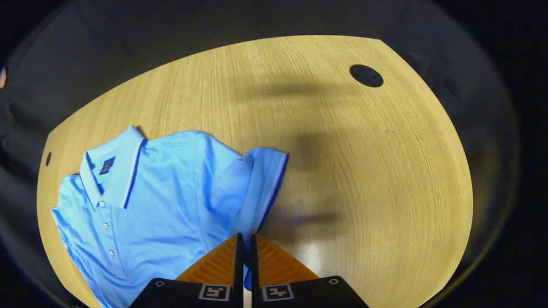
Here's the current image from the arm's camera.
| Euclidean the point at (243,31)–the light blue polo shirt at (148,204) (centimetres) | 31.0 |
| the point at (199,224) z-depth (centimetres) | 14.9 |
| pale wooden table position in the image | (361,177) |
